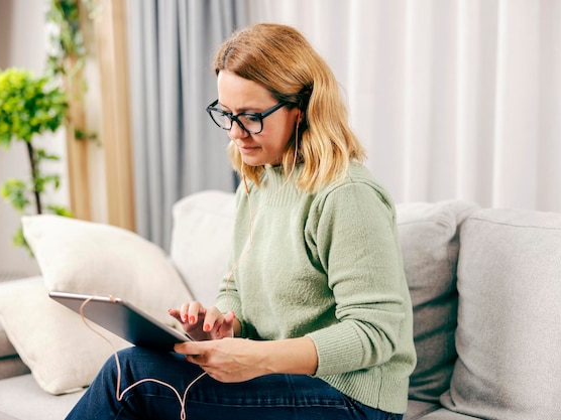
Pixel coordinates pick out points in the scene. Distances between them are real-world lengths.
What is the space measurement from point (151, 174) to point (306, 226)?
5.36 feet

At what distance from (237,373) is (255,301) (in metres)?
0.31

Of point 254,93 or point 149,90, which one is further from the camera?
point 149,90

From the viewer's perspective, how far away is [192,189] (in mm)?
2709

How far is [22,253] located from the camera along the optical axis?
3574mm

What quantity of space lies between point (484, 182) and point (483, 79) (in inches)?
11.3

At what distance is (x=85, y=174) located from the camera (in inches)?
127

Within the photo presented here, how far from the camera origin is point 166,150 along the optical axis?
9.00ft

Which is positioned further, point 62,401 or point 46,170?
point 46,170

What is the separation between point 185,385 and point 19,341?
643 mm

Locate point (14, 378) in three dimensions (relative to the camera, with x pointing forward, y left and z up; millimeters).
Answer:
(1733, 645, -409)

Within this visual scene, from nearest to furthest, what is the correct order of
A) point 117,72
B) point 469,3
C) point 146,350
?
point 146,350 → point 469,3 → point 117,72

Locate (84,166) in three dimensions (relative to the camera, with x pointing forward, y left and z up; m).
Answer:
(3.21, 0.88, 0.20)

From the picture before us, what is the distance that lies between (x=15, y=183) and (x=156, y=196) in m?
0.60

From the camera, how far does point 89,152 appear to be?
3.19 metres

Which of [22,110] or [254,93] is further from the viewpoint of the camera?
[22,110]

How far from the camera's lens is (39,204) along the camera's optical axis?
2.90m

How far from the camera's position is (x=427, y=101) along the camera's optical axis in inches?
80.9

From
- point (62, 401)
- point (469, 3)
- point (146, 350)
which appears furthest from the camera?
point (469, 3)

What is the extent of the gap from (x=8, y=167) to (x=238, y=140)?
98.7 inches

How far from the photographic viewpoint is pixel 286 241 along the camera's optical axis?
1341 millimetres

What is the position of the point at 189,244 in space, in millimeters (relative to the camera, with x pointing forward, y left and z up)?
(2072, 265, -100)

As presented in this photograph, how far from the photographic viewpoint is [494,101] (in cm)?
195
